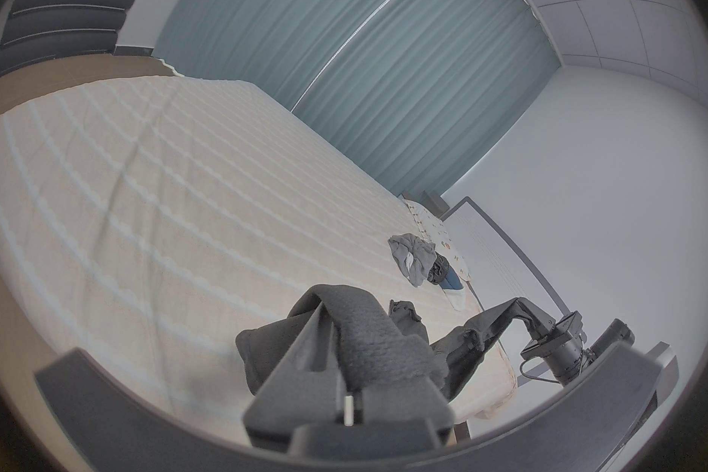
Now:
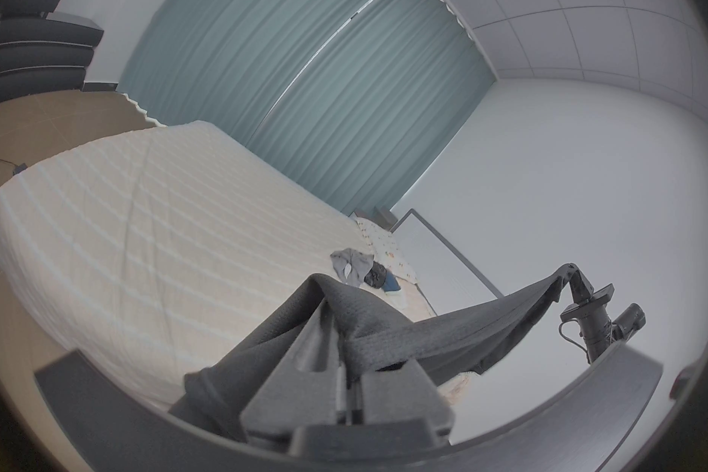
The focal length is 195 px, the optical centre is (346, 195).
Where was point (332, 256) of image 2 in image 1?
[391, 242]
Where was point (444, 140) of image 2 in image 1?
[506, 124]
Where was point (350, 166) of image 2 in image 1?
[403, 142]
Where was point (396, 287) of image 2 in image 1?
[458, 285]
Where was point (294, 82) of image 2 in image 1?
[347, 45]
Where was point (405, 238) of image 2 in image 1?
[457, 228]
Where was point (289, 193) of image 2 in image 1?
[339, 164]
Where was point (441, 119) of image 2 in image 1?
[504, 100]
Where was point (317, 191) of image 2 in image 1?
[365, 167]
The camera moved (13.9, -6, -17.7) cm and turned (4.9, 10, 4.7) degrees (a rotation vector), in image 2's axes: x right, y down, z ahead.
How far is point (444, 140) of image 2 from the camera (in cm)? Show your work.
Match in image 1: (506, 124)
Lens distortion: too large to triangulate
Estimated depth ~ 210.4 cm
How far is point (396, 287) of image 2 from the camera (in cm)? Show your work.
Match in image 1: (458, 285)
Lens distortion: too large to triangulate
Estimated depth ~ 102.1 cm
